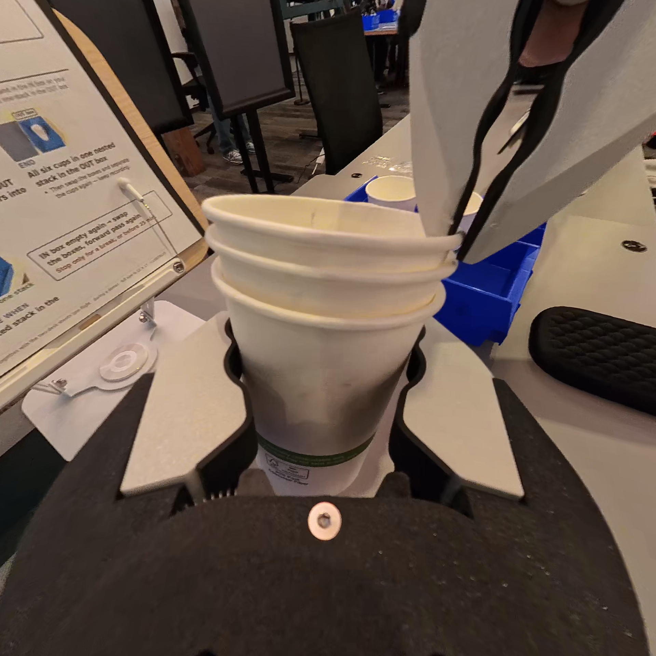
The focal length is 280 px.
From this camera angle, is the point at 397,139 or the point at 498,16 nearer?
the point at 498,16

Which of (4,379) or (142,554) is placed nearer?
(142,554)

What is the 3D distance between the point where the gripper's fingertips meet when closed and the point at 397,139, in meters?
1.114

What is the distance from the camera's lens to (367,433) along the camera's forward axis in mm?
117

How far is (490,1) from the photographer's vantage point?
0.061 m

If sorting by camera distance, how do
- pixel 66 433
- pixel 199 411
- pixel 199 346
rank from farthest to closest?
pixel 66 433 → pixel 199 346 → pixel 199 411

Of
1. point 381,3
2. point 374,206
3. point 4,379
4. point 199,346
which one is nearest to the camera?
point 199,346

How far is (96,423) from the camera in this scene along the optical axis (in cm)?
33.8

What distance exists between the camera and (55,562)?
4.7 centimetres

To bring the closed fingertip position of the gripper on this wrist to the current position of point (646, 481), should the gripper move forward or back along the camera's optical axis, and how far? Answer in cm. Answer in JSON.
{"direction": "forward", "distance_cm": 12.0}

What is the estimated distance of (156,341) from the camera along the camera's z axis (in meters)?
0.416

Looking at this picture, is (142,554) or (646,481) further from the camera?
(646,481)

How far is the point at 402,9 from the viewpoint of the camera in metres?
0.072

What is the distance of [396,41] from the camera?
11.134 feet

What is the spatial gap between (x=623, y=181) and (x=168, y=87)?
1.246m

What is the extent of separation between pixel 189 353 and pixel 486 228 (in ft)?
0.328

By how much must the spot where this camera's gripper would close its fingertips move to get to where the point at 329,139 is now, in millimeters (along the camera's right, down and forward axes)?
(7, -702, 892)

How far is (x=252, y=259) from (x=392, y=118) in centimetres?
432.0

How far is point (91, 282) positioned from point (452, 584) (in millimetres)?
333

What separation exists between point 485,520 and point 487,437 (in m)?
0.021

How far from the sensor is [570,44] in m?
0.102

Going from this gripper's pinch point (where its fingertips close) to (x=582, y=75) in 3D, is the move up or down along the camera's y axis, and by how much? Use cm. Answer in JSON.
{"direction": "up", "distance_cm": 4.6}

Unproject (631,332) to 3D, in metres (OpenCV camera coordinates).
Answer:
(0.385, 0.005, 0.349)

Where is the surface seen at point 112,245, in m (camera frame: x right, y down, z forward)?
(-0.210, -0.081, 0.269)

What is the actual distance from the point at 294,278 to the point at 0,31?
0.345 metres

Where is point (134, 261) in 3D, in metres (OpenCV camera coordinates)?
(-0.198, -0.068, 0.282)

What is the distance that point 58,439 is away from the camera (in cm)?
32.7
